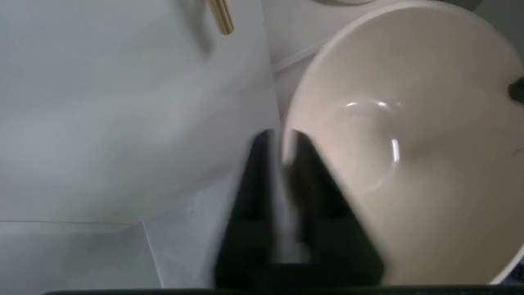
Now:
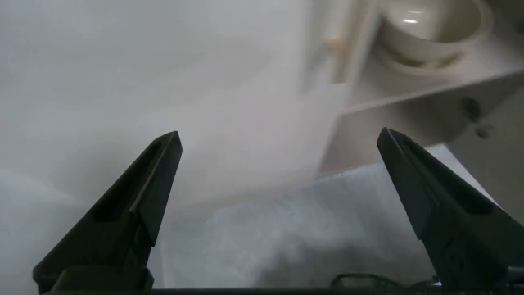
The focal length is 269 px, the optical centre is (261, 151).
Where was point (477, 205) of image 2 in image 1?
on the gripper
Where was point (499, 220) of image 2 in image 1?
on the gripper
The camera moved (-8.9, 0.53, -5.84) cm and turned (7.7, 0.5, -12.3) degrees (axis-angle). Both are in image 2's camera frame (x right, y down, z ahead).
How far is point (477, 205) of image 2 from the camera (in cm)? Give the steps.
Match in image 1: it moves with the camera, so can't triangulate
Depth by eye ≈ 8.0 cm
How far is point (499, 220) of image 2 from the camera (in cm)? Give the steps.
Match in image 1: it moves with the camera, so can't triangulate
Depth by eye ≈ 7.3 cm
